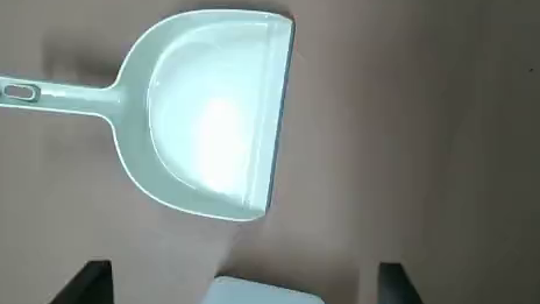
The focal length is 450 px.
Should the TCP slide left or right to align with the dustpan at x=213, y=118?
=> Left, judging by the image.
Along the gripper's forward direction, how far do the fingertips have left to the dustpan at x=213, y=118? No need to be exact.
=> About 37 cm.
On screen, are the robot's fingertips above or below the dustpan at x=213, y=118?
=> The robot's fingertips appear below the dustpan at x=213, y=118 in the photo.
